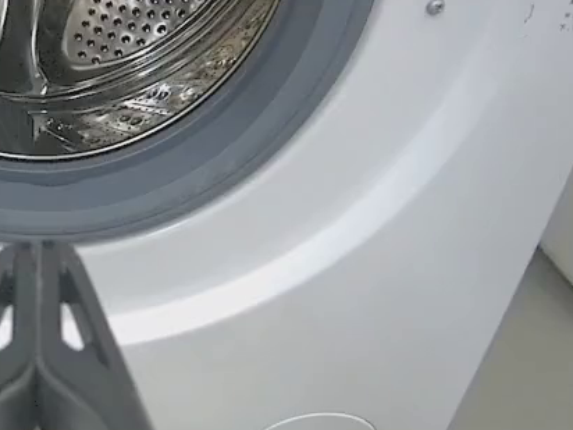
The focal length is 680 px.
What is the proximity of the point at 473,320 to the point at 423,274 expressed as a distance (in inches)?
2.70

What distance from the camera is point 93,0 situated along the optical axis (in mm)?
446

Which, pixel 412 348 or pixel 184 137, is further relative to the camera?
pixel 412 348

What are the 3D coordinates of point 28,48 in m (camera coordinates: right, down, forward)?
(-0.175, -0.118, 0.450)

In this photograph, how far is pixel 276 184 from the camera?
17.49 inches

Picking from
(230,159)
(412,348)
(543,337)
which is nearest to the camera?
(230,159)

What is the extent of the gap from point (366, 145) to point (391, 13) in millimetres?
81

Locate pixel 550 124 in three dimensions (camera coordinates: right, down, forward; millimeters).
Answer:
(141, -51, 447)

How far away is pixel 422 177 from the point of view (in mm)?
448

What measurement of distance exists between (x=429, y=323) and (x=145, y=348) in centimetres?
19.9

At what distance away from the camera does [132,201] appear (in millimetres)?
422

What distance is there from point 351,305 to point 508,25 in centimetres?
19.6

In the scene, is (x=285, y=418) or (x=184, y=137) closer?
(x=184, y=137)

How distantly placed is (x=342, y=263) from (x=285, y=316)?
5.4cm

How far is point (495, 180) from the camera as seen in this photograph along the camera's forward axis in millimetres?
461

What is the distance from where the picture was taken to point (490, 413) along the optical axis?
0.79 metres

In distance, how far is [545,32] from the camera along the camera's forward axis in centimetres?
40.8

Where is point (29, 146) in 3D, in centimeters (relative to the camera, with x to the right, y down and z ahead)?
(-18.2, -5.0, 47.1)

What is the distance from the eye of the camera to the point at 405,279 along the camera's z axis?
0.49 metres

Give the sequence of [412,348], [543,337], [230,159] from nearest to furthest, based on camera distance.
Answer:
1. [230,159]
2. [412,348]
3. [543,337]

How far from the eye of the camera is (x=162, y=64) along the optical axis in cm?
46.5

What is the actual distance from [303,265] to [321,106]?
0.11 metres

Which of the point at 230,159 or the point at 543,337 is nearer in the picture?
the point at 230,159
